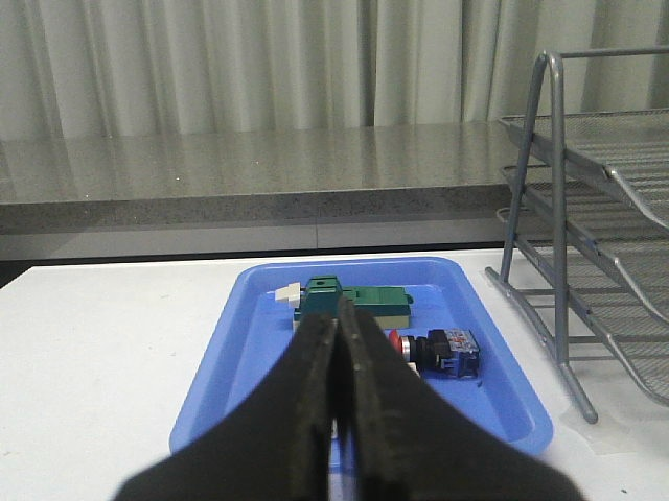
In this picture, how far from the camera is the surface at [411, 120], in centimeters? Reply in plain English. From where the picture was taken, the surface at [411, 120] is about 134.0 centimeters away.
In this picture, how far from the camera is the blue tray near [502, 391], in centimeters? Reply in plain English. From where the picture was taken, the blue tray near [502, 391] is about 40.3 centimeters away.
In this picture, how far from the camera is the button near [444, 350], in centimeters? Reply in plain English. From where the picture was taken, the button near [444, 350] is about 44.2 centimeters away.
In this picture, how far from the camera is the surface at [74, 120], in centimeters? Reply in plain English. From where the picture was taken, the surface at [74, 120] is about 128.1 centimeters away.
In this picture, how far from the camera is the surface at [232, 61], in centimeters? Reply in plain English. From where the picture was taken, the surface at [232, 61] is about 129.1 centimeters away.
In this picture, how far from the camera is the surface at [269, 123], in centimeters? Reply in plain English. From where the picture was taken, the surface at [269, 123] is about 136.4 centimeters away.
